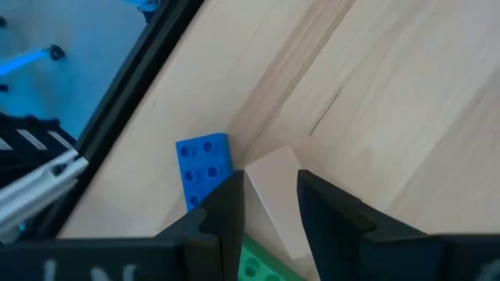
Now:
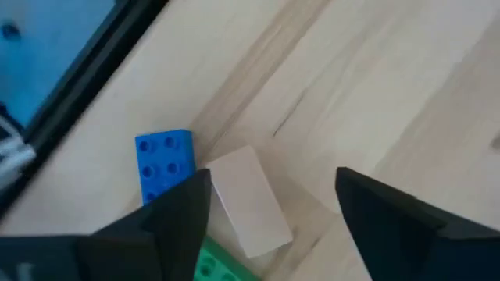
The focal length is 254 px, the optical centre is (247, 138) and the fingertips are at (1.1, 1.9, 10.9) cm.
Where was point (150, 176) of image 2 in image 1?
[192, 180]
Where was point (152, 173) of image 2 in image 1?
[194, 177]
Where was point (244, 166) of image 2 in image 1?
[284, 167]
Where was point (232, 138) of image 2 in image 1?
[269, 139]
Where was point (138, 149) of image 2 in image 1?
[179, 154]
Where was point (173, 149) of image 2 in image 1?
[211, 153]
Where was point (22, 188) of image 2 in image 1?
[80, 196]
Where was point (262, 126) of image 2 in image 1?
[298, 125]
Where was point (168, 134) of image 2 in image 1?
[206, 139]
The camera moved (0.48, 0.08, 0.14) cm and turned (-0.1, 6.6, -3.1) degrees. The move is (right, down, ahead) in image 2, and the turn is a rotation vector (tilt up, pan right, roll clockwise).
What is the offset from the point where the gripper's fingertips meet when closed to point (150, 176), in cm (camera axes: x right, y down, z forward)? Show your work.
Same point in image 1: (192, 180)
Lens distortion: small
Corrected for the turn = (192, 180) rotated by (0.1, -6.6, 3.1) degrees = (158, 177)
Shift in x = 158 - 150 = 8 px, too small to triangulate
Depth by eye ≈ 15.3 cm
Right of the camera = (x - centre x) * depth / focal length = (150 - 247) * 15.3 / 254 = -5.8 cm
Down from the camera = (y - centre y) * depth / focal length = (176 - 138) * 15.3 / 254 = 2.3 cm
Offset = (right, down, depth) - fingertips = (-5.8, 2.3, 15.3) - (1.1, 1.9, 10.9) = (-6.9, 0.4, 4.4) cm
Between the fingers? no
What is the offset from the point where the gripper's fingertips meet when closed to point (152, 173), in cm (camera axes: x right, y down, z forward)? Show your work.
Same point in image 1: (194, 177)
Lens distortion: small
Corrected for the turn = (194, 177) rotated by (0.1, -6.6, 3.1) degrees = (160, 174)
Shift in x = 160 - 152 = 8 px, too small to triangulate
Depth by eye ≈ 15.3 cm
Right of the camera = (x - centre x) * depth / focal length = (152 - 247) * 15.3 / 254 = -5.7 cm
Down from the camera = (y - centre y) * depth / focal length = (173 - 138) * 15.3 / 254 = 2.1 cm
Offset = (right, down, depth) - fingertips = (-5.7, 2.1, 15.3) - (1.1, 1.9, 10.9) = (-6.8, 0.2, 4.4) cm
Between the fingers? no
